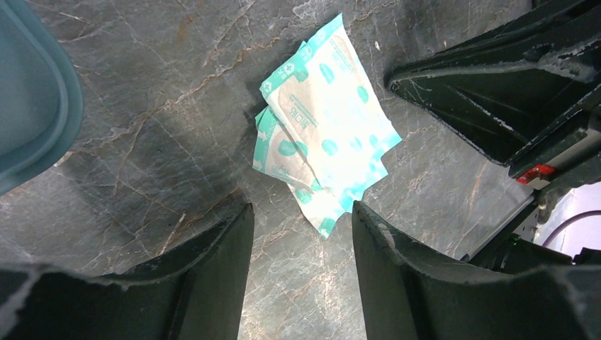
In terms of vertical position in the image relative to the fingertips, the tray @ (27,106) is further up.
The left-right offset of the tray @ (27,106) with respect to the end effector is 3 inches to the left.
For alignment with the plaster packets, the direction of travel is right.
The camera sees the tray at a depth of 4 inches.
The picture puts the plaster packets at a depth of 6 inches.
